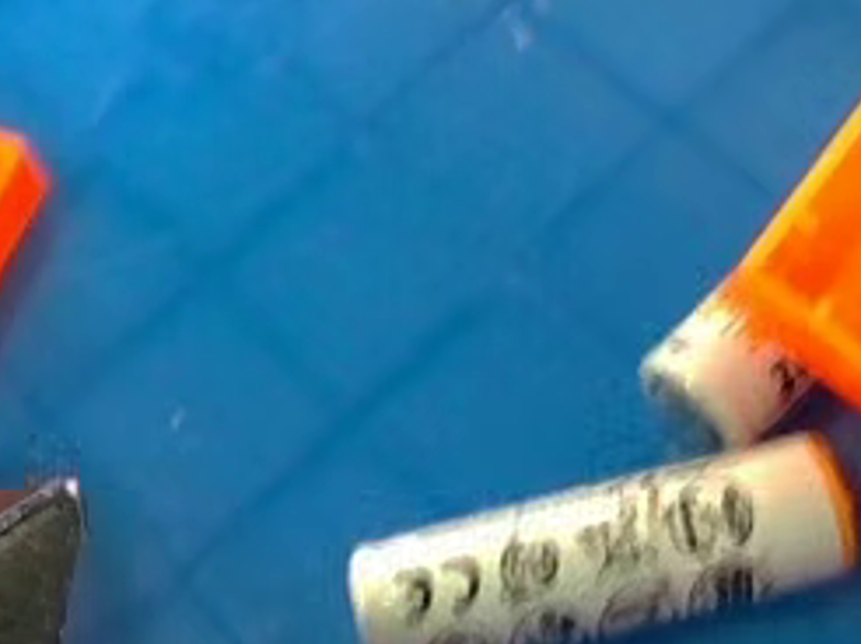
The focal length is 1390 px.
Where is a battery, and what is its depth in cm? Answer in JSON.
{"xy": [684, 540], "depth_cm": 12.2}
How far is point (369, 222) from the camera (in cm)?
15.7
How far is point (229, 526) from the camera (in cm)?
14.4
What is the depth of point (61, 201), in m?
0.16
